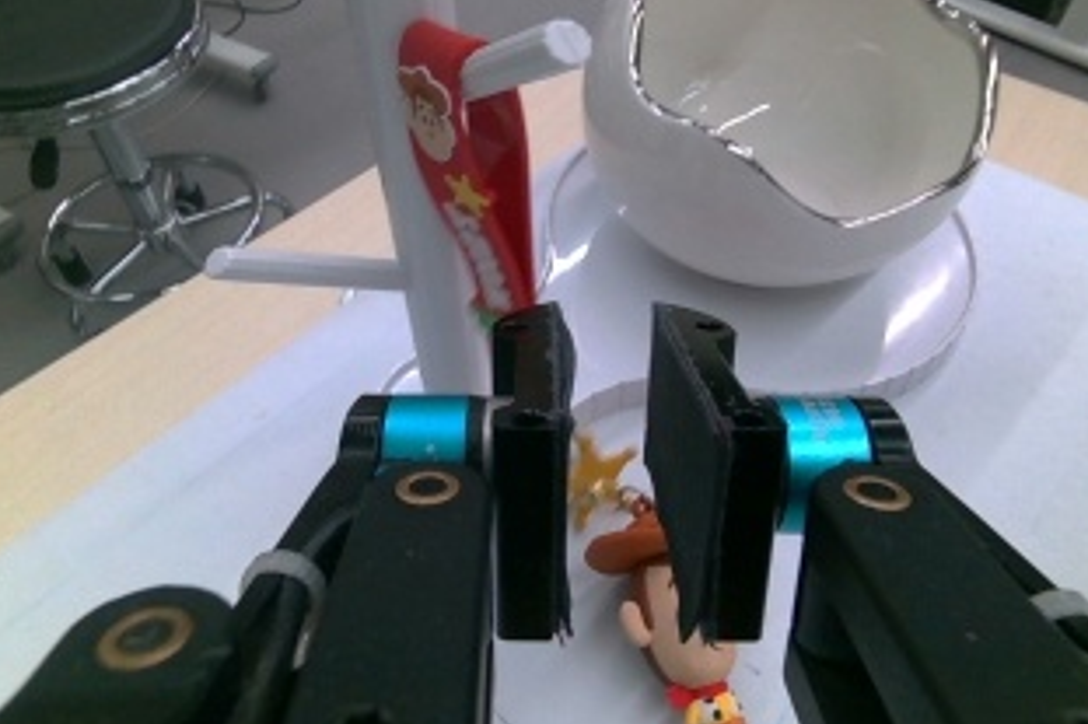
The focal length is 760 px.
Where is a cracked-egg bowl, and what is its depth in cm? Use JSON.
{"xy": [788, 106], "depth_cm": 29.5}
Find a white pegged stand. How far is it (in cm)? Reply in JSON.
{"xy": [414, 180], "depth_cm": 15.9}
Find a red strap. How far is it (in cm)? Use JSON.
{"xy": [474, 180], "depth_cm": 14.2}
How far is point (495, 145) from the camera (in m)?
0.139
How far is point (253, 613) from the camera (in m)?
0.062
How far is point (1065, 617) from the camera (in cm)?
6.1
